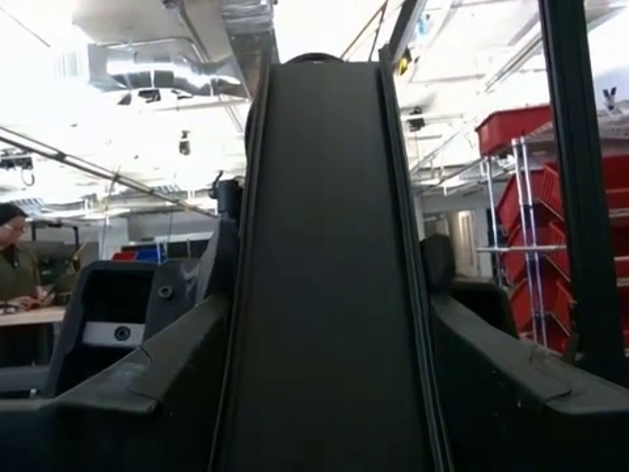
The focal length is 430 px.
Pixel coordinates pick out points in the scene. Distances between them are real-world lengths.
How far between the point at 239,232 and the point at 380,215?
3.5 centimetres

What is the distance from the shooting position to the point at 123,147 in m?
4.378

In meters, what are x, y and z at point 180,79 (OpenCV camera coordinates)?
(-1.150, -1.337, 3.550)

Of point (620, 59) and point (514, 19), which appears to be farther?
point (514, 19)

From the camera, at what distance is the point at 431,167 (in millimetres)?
4286

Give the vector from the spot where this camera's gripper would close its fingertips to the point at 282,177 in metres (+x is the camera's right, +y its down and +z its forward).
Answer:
(-0.011, -0.035, 0.002)

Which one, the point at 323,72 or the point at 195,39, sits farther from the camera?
the point at 195,39

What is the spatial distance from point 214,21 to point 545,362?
3.451m

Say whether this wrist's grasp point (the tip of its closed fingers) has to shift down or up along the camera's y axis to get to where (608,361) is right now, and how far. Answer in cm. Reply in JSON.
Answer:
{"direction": "down", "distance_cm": 10.9}

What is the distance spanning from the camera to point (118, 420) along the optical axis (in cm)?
4.7

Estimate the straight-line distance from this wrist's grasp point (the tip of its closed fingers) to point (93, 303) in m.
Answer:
0.118

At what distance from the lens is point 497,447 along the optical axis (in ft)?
0.237

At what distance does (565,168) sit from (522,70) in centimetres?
348.0

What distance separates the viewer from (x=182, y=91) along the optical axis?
145.46 inches

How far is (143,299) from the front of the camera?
181 mm

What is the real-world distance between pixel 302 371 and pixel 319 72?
9.2cm

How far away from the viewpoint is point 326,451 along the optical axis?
8.0 cm

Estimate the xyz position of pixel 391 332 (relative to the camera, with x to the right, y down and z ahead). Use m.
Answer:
(0.016, 0.021, 0.092)

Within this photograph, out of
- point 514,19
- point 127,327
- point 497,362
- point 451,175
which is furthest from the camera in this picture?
point 451,175

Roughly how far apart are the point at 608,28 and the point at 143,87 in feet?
10.834

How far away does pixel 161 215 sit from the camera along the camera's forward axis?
4.620 m

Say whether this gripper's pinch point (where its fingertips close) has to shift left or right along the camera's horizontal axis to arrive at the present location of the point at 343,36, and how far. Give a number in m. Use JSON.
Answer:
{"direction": "right", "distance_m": 0.214}

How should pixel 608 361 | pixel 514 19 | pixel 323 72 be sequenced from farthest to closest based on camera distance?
pixel 514 19 > pixel 608 361 > pixel 323 72

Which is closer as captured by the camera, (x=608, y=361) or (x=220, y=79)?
(x=608, y=361)

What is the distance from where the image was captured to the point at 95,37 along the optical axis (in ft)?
10.068

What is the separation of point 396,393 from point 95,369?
0.137 metres

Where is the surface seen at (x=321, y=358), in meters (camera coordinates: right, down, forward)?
(0.001, 0.026, 0.089)
